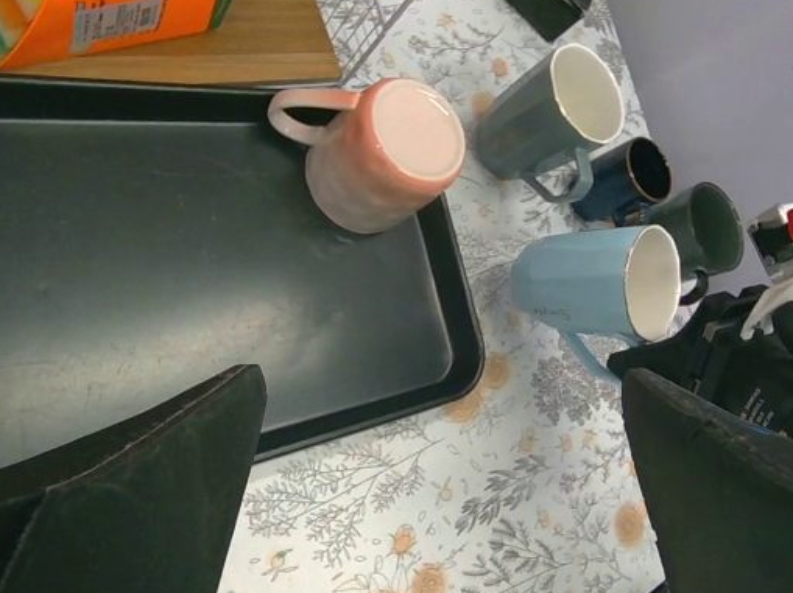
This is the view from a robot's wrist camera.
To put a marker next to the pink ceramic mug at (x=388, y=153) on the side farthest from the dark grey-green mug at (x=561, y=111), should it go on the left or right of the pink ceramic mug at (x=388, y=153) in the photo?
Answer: left
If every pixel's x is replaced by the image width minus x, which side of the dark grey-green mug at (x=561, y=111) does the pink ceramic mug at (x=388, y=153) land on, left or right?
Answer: right
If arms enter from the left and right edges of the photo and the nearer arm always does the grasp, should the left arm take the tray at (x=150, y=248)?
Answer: yes
